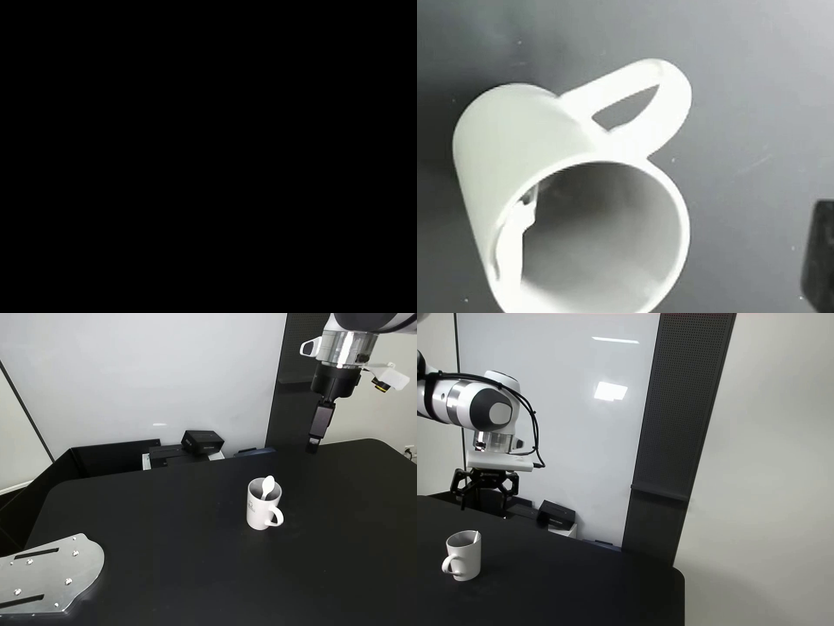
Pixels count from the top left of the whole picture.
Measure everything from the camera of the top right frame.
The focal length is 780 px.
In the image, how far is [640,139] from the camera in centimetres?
33.6

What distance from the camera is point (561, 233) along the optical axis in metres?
0.404

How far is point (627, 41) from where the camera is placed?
1.424 feet

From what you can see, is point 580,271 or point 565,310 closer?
point 565,310

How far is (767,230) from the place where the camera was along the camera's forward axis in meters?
0.516

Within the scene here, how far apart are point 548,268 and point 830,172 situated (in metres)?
0.214

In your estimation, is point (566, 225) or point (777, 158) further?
point (777, 158)

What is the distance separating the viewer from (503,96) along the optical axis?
398 mm

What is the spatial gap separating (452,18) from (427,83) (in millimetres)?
37

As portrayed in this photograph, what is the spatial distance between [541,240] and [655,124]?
0.337 feet

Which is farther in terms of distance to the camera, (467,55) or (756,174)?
(756,174)

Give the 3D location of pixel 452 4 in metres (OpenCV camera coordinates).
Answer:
(-0.088, -0.078, 0.390)

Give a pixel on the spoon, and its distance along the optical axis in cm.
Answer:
(513, 246), 31.7 cm

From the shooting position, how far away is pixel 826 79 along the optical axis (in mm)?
488

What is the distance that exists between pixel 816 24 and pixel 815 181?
0.100 metres

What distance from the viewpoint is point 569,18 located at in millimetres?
417

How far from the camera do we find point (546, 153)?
31.3 cm

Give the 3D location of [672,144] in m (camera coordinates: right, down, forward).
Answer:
(0.025, -0.007, 0.469)
